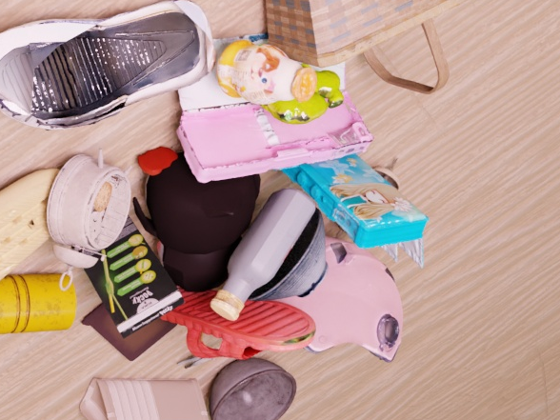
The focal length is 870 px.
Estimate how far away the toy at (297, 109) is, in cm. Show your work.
Edges: (279, 120), (341, 77)
Physical size ≈ 8.3 cm
Size in pixels = √((341 - 279)² + (120 - 77)²) = 75 px
Depth = focal length × physical size / size in pixels = 870 × 8.3 / 75 = 96.3 cm
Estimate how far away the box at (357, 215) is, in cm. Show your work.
Edges: (311, 163), (421, 267)
Physical size ≈ 18.4 cm
Size in pixels = √((421 - 311)² + (267 - 163)²) = 151 px
Depth = focal length × physical size / size in pixels = 870 × 18.4 / 151 = 106.0 cm
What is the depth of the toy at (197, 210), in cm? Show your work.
Edges: (182, 154), (182, 289)
Physical size ≈ 16.1 cm
Size in pixels = 289 - 154 = 135 px
Depth = focal length × physical size / size in pixels = 870 × 16.1 / 135 = 103.8 cm
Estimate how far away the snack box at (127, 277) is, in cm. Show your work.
Edges: (128, 219), (180, 304)
Physical size ≈ 11.7 cm
Size in pixels = √((180 - 128)² + (304 - 219)²) = 100 px
Depth = focal length × physical size / size in pixels = 870 × 11.7 / 100 = 101.8 cm
